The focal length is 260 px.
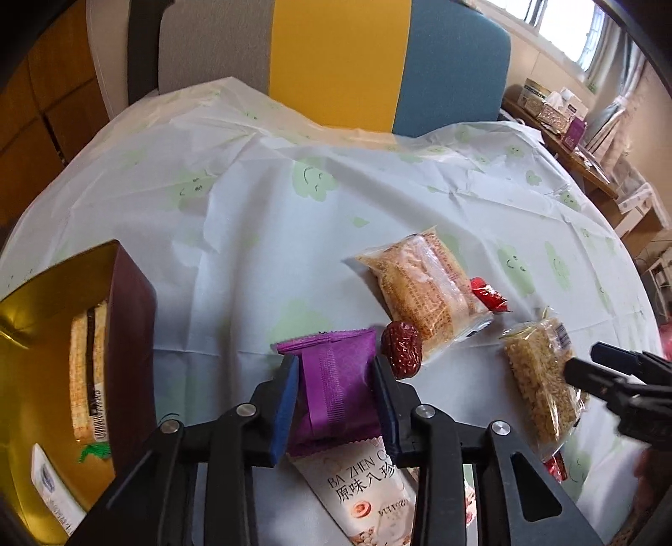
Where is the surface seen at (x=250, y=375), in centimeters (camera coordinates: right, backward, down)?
(-4.6, -13.3, 4.6)

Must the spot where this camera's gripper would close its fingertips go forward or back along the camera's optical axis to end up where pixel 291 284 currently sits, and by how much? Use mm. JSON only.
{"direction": "forward", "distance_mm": 32}

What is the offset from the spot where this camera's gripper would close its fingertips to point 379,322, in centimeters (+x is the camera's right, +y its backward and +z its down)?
(3.0, -3.3, -1.5)

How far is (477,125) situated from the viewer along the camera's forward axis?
1.872 ft

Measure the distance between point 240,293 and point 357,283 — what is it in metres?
0.078

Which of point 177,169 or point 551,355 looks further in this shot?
point 177,169

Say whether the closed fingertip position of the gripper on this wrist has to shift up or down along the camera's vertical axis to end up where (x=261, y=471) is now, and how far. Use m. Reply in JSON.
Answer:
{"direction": "down", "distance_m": 0.060}

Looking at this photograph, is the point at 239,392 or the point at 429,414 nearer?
the point at 429,414

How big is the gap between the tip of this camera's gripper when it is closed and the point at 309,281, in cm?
5.8

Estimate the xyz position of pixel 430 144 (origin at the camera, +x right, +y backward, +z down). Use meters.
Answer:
(0.282, -0.629, -0.434)

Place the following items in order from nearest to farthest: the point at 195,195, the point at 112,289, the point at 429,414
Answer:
the point at 429,414 → the point at 112,289 → the point at 195,195

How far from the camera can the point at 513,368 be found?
0.158 metres

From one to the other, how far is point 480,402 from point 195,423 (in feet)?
0.599

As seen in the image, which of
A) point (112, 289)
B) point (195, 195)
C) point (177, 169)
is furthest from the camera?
point (177, 169)

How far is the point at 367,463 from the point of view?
110 millimetres

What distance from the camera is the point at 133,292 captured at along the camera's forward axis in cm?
11.9

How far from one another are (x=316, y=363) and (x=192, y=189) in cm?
19.5

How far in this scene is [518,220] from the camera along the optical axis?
9.79 inches

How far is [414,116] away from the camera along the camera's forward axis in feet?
2.026

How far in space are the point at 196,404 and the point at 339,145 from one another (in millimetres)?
628

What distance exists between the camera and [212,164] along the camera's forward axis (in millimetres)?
222

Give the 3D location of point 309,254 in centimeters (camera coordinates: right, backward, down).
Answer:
(-1.7, -17.6, -2.6)

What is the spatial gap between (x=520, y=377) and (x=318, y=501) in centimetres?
16.5

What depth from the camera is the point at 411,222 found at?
0.696 feet

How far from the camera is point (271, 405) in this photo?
80 mm

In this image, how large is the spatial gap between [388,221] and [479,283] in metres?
0.091

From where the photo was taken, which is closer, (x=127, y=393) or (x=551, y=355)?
(x=127, y=393)
